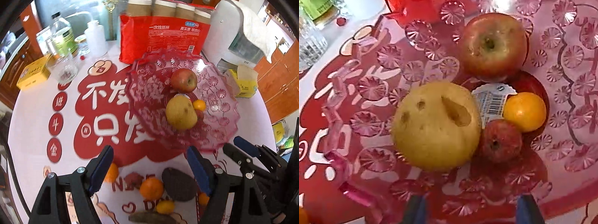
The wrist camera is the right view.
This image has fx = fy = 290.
Is the pear at (x=435, y=125)'s width under 0.03 m?
no
open gripper how much for the lychee at (x=501, y=139) in m?
0.032 m
